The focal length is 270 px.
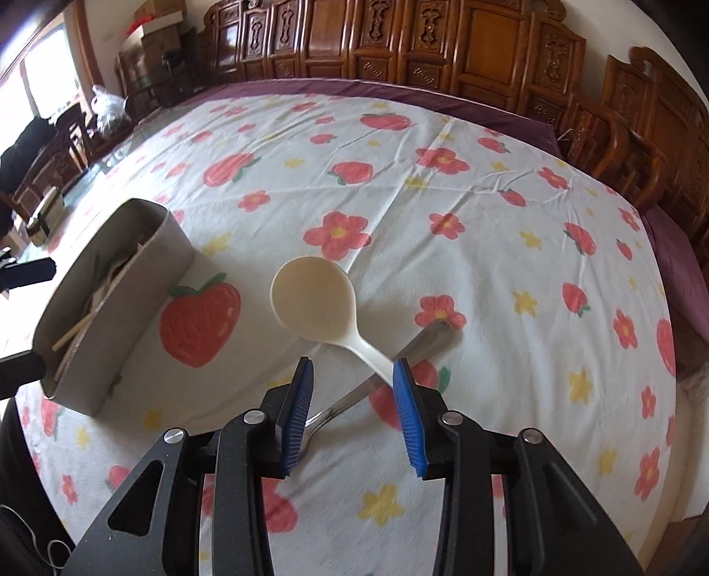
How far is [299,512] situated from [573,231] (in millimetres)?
368

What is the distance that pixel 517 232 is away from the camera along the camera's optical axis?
228mm

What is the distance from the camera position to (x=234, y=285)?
208 millimetres

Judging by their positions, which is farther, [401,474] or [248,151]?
[248,151]

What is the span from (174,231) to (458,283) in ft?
0.783

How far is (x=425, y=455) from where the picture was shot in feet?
0.215

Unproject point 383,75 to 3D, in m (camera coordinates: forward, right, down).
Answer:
(0.834, 0.125, -0.915)

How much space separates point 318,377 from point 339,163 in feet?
0.797

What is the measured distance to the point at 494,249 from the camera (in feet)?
0.714

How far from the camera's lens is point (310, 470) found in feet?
0.451

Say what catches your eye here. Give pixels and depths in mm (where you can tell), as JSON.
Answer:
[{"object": "spoon", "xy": [317, 301], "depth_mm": 178}, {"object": "fork", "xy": [426, 344], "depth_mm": 176}, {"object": "purple cushion", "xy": [683, 266]}]

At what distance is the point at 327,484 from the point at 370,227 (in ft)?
0.660

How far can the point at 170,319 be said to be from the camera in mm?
194

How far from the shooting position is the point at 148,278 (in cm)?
17.8

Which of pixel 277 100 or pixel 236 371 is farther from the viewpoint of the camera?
pixel 277 100

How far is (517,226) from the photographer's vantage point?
9.18 inches

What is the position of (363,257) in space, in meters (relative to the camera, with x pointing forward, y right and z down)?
(0.216, 0.008, -0.033)

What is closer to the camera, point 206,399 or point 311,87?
point 206,399
